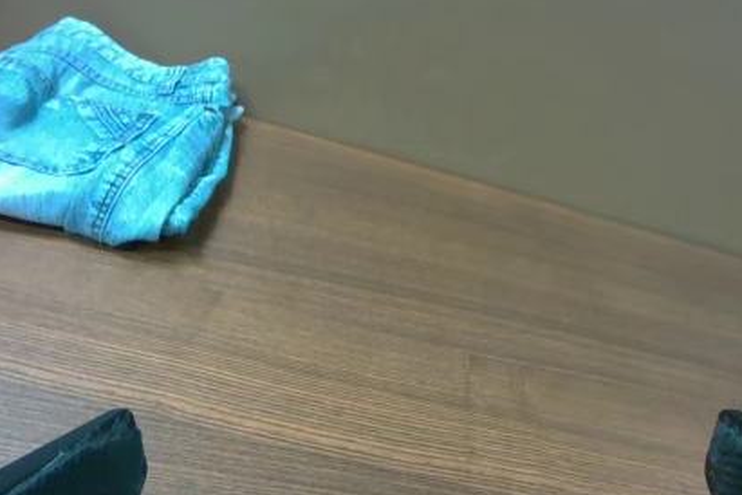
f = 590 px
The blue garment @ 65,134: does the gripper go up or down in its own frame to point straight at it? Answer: Down
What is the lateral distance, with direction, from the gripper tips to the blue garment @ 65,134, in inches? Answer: Left by 10.4 in
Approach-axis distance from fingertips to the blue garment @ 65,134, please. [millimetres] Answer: 337 mm
